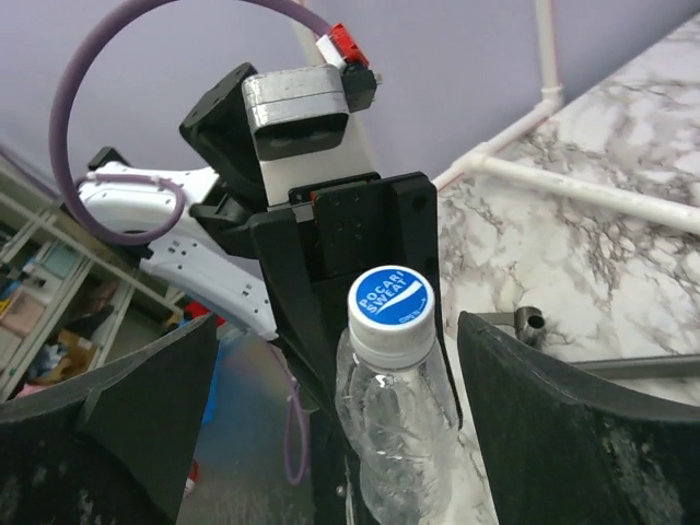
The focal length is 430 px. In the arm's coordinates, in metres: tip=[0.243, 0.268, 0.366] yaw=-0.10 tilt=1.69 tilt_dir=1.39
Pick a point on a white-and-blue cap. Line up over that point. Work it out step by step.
White-and-blue cap: pixel (389, 298)
Spot straight below the gripper: (348, 331)
Error right in the image ~ 0.021 m
Error up in the image ~ 0.000 m
Image right, in the arm's axes = (cos(yaw), sin(yaw)) = (cos(-0.10), sin(-0.10)) = (0.995, -0.100)
Image up, in the arm's axes = (-sin(yaw), cos(yaw)) = (0.100, 0.995)
Move = error right * image right + error up * image up = 0.021 * (0.995, -0.100) + 0.000 * (0.100, 0.995) = (0.021, -0.002) m
Goal = tip + move = (0.243, 0.268) + (0.021, -0.002) = (0.264, 0.266) m
Length of the move = sqrt(0.021**2 + (-0.002)**2) = 0.021 m
Lined up before moving (within 0.02 m)? 0.021 >= 0.02, so no
